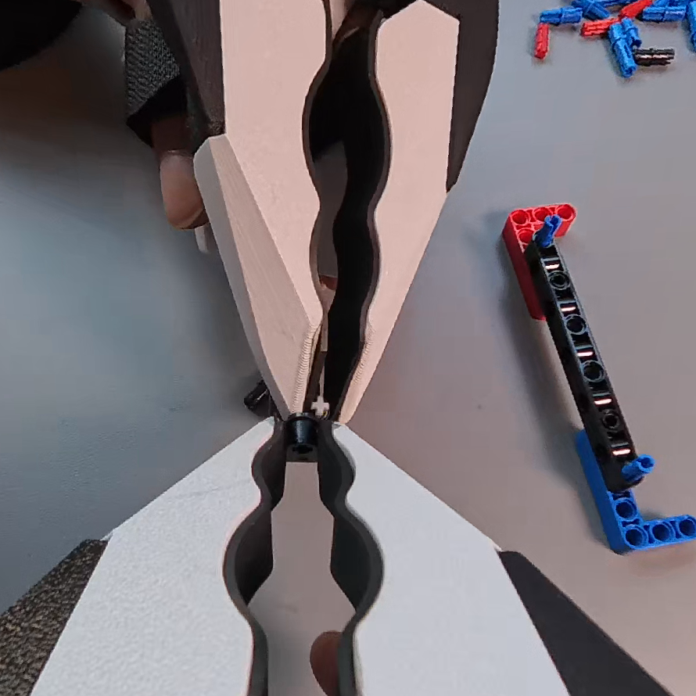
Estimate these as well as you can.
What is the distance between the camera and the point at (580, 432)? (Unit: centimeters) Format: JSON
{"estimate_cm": 19.3}
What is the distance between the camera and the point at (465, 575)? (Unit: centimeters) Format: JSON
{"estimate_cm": 8.6}
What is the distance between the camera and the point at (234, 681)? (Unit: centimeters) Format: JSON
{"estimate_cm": 6.6}
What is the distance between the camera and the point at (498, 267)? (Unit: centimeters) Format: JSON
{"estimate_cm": 22.9}
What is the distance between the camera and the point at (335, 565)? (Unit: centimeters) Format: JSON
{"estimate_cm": 10.7}
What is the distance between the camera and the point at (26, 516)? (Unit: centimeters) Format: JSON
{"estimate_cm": 16.7}
